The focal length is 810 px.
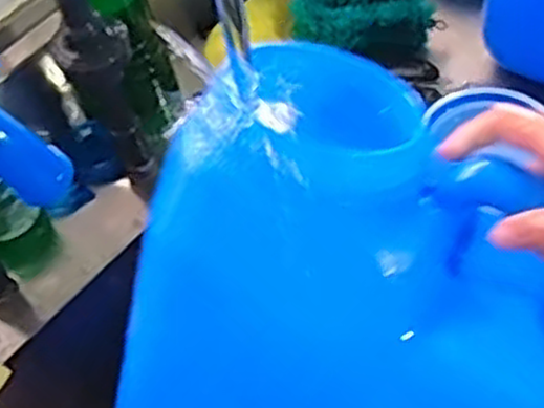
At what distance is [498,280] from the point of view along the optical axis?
42.4 cm

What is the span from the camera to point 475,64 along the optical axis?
71.6cm

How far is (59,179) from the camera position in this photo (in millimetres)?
277

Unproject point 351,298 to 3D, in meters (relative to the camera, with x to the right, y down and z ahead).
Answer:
(0.041, 0.047, 0.397)

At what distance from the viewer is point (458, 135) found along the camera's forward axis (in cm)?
41.6

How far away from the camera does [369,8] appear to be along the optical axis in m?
0.705

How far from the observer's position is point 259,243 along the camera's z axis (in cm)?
39.6

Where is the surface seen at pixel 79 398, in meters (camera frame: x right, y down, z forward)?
(-0.178, 0.183, 0.765)

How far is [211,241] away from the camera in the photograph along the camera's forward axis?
0.406 meters

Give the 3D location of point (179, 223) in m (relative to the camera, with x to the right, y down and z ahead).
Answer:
(-0.046, 0.011, 0.416)

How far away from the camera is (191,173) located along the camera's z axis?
0.417 meters

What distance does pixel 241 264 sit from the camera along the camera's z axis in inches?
15.80

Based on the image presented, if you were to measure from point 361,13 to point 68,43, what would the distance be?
26.5 centimetres
